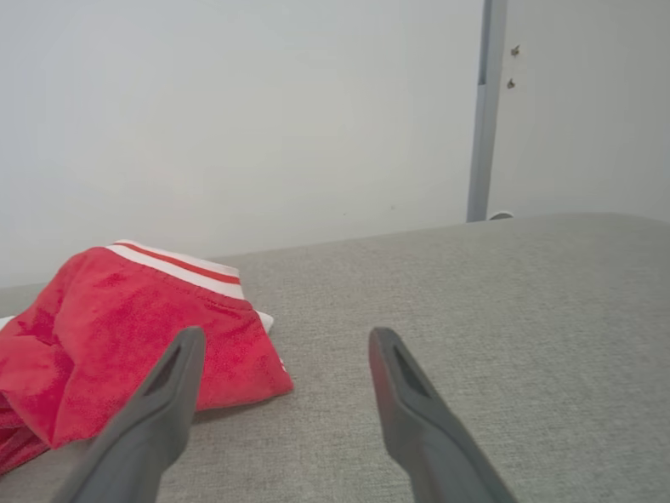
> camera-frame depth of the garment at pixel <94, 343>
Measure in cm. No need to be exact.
From where the picture was taken, the garment at pixel <94, 343> is about 17 centimetres away.
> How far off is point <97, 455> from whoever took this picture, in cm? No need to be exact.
Point <97, 455> has a depth from the camera of 7 centimetres.
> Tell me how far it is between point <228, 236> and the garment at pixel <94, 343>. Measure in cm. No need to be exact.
As the crow flies, point <228, 236> to the garment at pixel <94, 343> is 39 centimetres.
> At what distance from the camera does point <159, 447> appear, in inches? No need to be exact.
The distance between the lens and point <159, 447> is 3 inches.
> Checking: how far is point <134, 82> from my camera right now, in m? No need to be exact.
In this image, the depth of point <134, 82> is roughly 0.47 metres.
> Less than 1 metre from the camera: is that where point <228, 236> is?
yep
